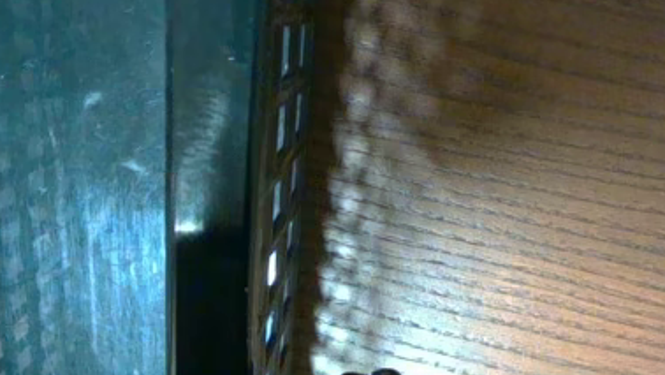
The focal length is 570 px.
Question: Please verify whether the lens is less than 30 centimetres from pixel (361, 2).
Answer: Yes

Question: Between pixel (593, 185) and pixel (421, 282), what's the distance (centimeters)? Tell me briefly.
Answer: Straight-line distance, pixel (593, 185) to pixel (421, 282): 5 centimetres.

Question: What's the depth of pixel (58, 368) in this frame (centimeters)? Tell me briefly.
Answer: In camera coordinates, pixel (58, 368) has a depth of 16 centimetres.

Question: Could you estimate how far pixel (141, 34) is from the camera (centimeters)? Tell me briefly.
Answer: The z-distance from the camera to pixel (141, 34) is 13 centimetres.

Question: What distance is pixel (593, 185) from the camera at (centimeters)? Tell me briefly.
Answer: The camera sees pixel (593, 185) at a depth of 12 centimetres.

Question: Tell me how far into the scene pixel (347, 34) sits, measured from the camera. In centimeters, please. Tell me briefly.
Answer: The camera is separated from pixel (347, 34) by 13 centimetres.

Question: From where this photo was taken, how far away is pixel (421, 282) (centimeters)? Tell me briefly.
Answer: Measured from the camera, pixel (421, 282) is 14 centimetres away.

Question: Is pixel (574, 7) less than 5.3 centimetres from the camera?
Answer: No

